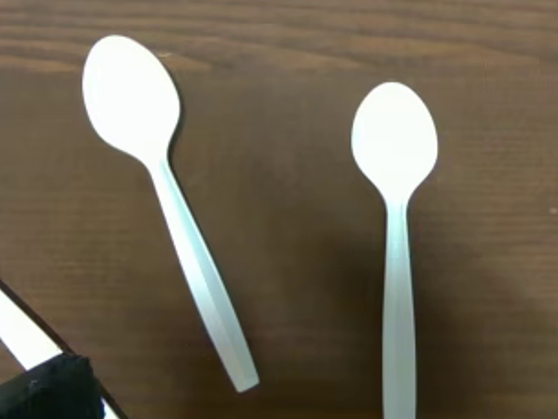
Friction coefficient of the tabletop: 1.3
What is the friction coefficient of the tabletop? 1.3
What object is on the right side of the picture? A white spoon
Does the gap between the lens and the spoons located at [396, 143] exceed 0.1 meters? yes
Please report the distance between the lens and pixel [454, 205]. 0.239 meters
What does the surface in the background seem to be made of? It seems to be made of brown wood.
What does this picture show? Two white plastic-looking spoons lie on a brown wood-grain surface, with a dark object and part of a white item at the lower left corner.
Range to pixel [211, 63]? 0.289 meters
